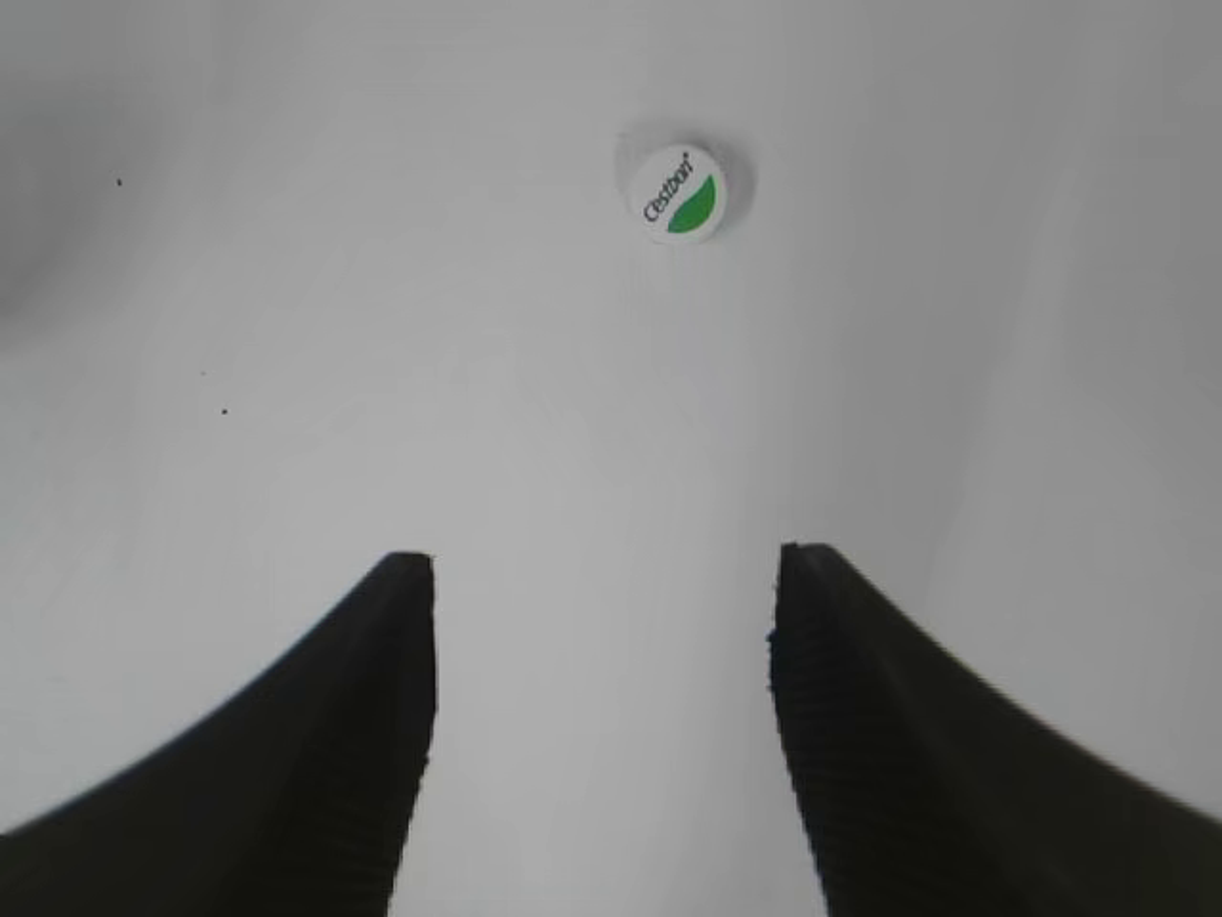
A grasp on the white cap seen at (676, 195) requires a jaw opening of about 29 millimetres.
